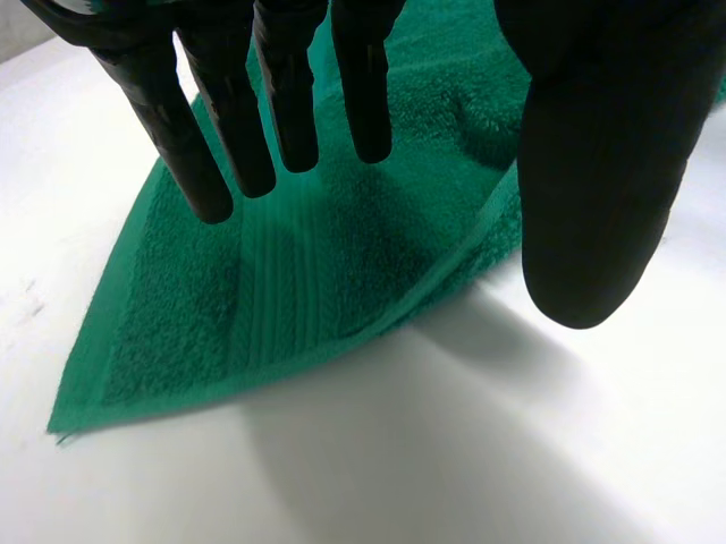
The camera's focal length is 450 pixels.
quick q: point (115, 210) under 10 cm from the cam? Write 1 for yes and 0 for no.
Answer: 0
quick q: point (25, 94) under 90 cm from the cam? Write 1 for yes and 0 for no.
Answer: 1
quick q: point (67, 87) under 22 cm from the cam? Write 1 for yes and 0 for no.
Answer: 0
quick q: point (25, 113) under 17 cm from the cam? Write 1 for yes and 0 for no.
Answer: 0
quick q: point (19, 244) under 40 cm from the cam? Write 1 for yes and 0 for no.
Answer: 1
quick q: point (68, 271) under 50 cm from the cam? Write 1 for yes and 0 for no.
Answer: 1
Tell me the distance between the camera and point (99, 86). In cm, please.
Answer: About 39.6 cm from the camera.
